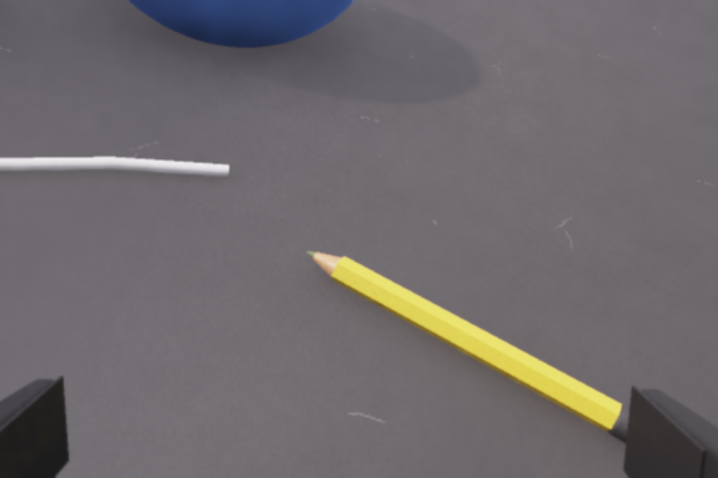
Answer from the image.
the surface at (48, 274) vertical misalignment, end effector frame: 0.004 meters up
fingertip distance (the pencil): 0.111 meters
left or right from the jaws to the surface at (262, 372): left
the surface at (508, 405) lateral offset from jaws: 0.054 meters right
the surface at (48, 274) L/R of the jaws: left
